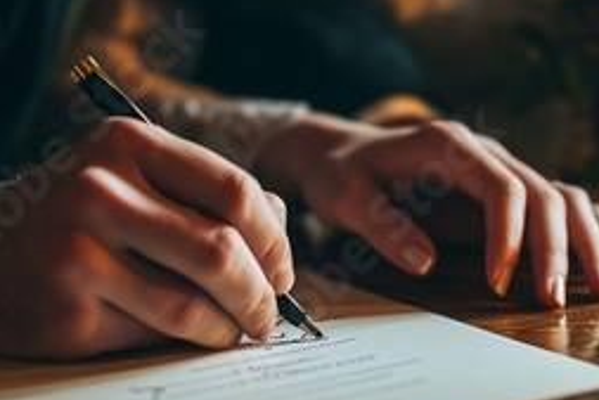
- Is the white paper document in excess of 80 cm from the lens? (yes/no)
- no
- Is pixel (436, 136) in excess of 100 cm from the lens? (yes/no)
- no
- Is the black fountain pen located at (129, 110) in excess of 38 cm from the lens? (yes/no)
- yes
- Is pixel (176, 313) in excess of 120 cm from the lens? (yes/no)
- no
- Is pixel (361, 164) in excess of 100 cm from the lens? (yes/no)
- no
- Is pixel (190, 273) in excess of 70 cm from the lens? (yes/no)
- no
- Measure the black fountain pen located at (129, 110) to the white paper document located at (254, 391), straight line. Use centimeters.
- ~13.6 cm
